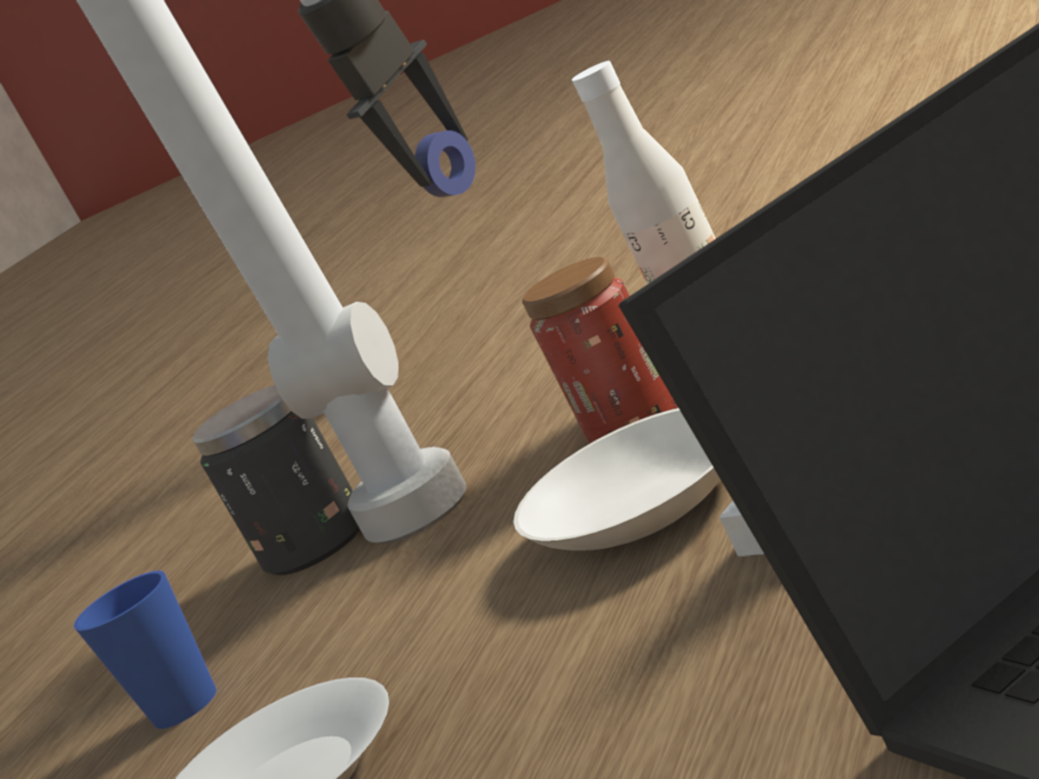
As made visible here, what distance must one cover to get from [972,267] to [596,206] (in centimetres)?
121.3

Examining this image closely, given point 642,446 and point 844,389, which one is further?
point 642,446

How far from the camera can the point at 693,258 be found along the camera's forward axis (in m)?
0.679

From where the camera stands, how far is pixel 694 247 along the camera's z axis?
1214 millimetres

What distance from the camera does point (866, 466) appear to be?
70.1cm

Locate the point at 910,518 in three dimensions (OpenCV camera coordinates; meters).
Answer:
(0.165, 0.055, 0.707)

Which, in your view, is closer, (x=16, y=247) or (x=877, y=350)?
(x=877, y=350)

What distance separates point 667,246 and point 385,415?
23.7cm

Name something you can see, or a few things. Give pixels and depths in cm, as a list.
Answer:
- jar (277, 482): 122.6 cm
- bowl (619, 487): 109.0 cm

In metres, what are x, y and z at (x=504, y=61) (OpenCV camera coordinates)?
(-0.034, -0.743, 3.795)

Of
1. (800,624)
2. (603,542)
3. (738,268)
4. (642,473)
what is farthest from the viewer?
(642,473)

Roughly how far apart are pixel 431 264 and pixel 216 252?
1151 millimetres

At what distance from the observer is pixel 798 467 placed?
688 mm

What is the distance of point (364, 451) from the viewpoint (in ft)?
3.955

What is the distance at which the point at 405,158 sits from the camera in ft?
5.066

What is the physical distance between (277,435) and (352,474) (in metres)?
0.201

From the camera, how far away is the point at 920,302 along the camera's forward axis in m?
0.720

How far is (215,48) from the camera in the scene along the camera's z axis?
4900mm
